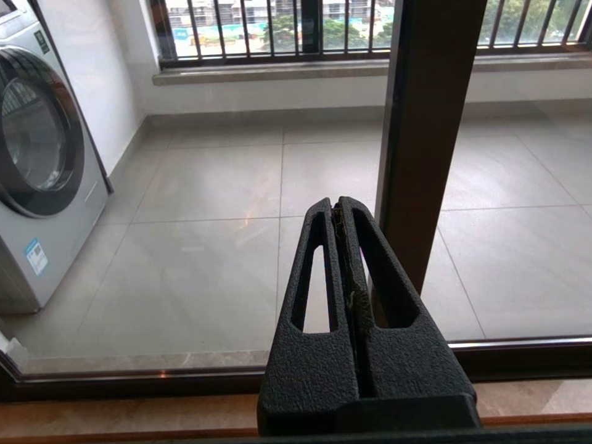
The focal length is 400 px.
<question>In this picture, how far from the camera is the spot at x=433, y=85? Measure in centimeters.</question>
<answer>Approx. 46.3cm</answer>
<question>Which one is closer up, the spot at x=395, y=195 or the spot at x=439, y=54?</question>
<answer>The spot at x=439, y=54</answer>
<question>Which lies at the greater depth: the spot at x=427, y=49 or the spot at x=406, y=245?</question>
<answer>The spot at x=406, y=245</answer>
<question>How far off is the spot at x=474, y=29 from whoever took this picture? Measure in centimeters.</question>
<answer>Approx. 42.3cm</answer>
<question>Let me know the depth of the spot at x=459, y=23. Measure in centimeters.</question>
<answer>Approx. 41.8cm</answer>
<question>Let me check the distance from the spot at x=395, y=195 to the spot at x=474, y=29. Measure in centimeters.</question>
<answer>Approx. 23.3cm</answer>
